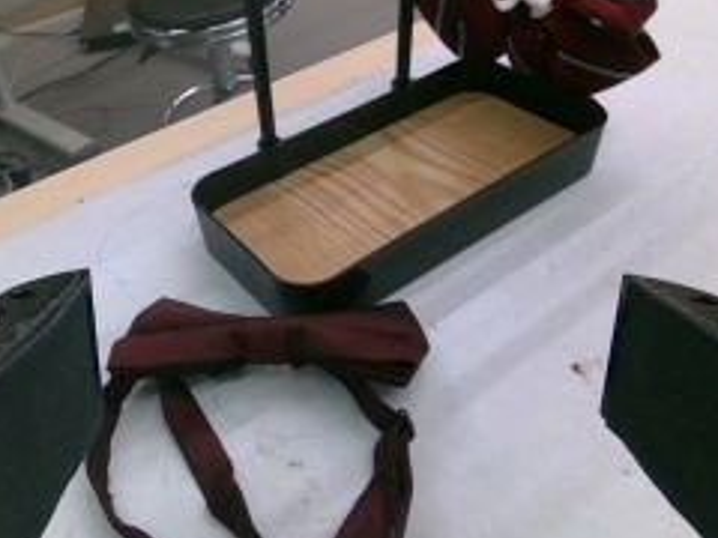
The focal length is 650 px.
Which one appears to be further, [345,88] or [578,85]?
[345,88]

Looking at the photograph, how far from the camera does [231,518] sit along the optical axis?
21.1 cm

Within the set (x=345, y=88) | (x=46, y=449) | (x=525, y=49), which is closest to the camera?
(x=46, y=449)

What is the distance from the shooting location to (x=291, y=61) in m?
1.890

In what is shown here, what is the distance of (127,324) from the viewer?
283 mm

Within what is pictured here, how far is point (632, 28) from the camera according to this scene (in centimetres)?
29.4

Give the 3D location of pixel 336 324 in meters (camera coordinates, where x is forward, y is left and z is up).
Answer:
(0.250, 0.009, -0.021)

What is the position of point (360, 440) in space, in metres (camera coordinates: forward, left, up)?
(0.239, 0.000, -0.063)

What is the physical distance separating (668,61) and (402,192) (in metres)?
0.228

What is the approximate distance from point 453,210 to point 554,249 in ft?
0.189

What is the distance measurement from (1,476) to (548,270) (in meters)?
0.269

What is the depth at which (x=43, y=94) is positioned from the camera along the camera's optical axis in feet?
6.005

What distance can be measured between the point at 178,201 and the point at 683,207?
0.255 m

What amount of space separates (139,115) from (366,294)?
1610 millimetres

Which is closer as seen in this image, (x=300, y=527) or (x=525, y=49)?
(x=300, y=527)

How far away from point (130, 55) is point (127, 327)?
1.942 m

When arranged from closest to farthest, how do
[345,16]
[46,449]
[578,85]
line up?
[46,449] → [578,85] → [345,16]

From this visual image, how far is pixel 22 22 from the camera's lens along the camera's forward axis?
7.245 ft

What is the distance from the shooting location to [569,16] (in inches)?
12.64

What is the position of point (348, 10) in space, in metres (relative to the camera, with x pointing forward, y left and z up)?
(2.138, 0.039, 0.846)

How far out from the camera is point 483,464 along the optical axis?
0.759ft

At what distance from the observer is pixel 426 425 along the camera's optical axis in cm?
24.3
